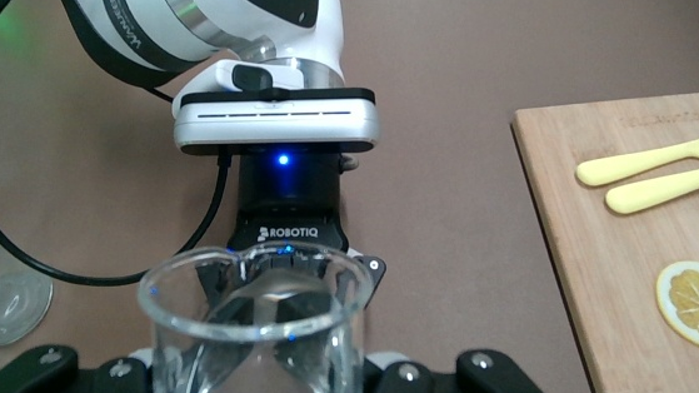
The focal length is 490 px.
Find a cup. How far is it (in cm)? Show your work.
Pixel: (230, 371)
Opposite edges: (154, 345), (362, 345)
Span in pixels = 362 − 154 = 208 px
Real span ≈ 5.0 cm
Depth = focal length × real span ÷ span in pixels = 490 × 5.0 ÷ 208 = 11.8 cm
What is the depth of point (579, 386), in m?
0.33
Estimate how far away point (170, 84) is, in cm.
53.5
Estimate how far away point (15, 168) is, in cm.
49.8
